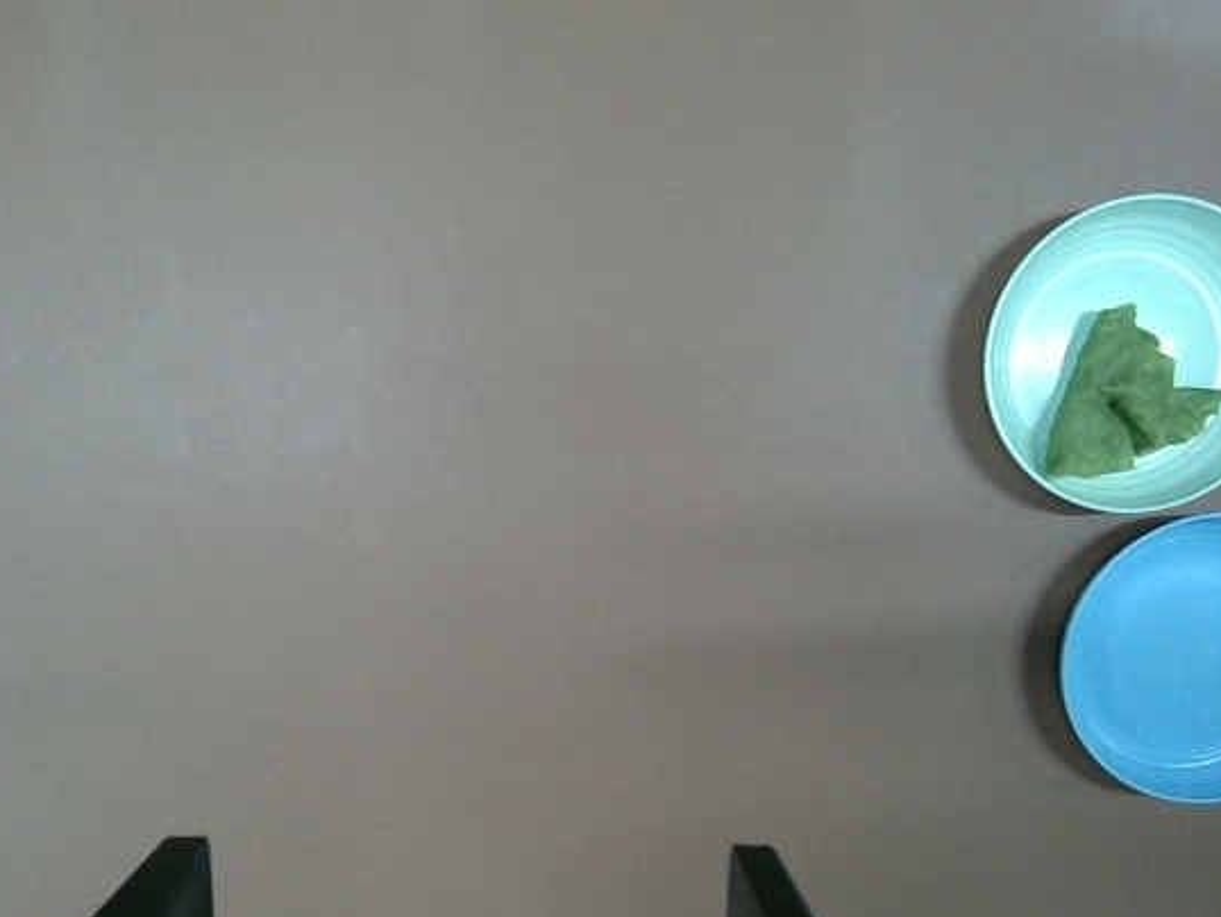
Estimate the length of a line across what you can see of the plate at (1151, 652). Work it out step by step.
True size ~ 18.1 cm
Opposite edges: (1152, 532), (1152, 793)
Size in pixels = 793 - 532 = 261 px
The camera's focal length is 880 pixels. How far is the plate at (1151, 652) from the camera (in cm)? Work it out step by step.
Distance = focal length * true size / size in pixels = 880 * 18.1 / 261 = 61.0 cm
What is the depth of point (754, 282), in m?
0.57
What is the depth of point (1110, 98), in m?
0.56
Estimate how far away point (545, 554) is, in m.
0.60
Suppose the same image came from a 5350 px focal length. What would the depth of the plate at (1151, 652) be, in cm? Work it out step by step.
Distance = focal length * true size / size in pixels = 5350 * 18.1 / 261 = 371.0 cm
